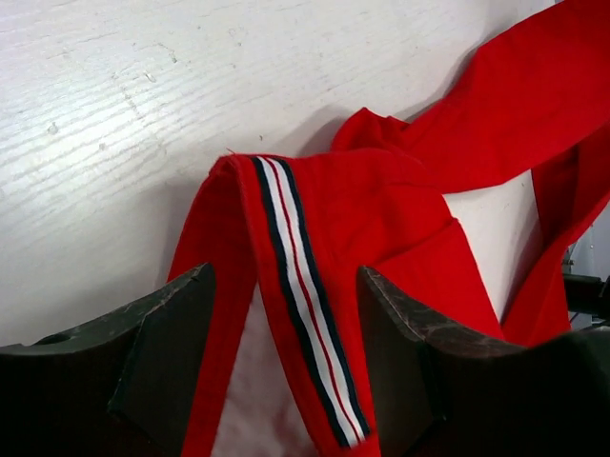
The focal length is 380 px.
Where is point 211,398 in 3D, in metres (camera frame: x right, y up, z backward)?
(-0.042, -0.081, -0.181)

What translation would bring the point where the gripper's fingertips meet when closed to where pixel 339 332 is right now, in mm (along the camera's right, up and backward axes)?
(23, -25, -4)

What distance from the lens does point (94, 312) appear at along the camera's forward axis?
168 mm

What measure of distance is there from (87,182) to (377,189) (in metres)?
0.136

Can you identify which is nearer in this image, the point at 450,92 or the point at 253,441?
the point at 253,441

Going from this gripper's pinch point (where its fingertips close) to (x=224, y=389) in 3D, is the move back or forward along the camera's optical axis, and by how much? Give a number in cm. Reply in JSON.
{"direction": "forward", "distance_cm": 3.6}

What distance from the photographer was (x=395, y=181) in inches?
7.76

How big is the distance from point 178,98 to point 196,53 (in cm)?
2.8

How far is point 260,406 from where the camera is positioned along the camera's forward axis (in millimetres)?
218

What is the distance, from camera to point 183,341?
11.1 centimetres

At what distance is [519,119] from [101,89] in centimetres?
41.6

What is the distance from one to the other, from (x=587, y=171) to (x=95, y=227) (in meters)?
0.617

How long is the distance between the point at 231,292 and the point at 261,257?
4.5 cm

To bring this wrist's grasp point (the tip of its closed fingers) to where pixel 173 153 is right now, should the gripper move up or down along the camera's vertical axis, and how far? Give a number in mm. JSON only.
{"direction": "up", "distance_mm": 57}

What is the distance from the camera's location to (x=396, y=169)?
20.0 cm

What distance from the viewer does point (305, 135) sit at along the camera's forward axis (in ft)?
0.818

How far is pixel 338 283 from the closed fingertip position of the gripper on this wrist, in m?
0.027

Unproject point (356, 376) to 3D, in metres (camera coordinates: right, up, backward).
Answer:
(0.024, -0.059, -0.153)

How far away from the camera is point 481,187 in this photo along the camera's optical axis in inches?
14.78

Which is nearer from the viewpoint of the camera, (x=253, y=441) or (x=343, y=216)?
(x=343, y=216)

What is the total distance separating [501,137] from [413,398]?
1.310 feet

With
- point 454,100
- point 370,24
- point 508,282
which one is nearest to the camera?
point 370,24

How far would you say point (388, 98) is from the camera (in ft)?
1.017

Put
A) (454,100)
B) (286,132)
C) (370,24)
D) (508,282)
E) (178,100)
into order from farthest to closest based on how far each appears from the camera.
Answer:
1. (508,282)
2. (454,100)
3. (370,24)
4. (286,132)
5. (178,100)

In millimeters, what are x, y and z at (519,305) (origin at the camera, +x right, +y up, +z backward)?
(292, -96, -487)

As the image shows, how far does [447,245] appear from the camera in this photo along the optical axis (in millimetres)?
210

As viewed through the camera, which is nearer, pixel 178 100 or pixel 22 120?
pixel 22 120
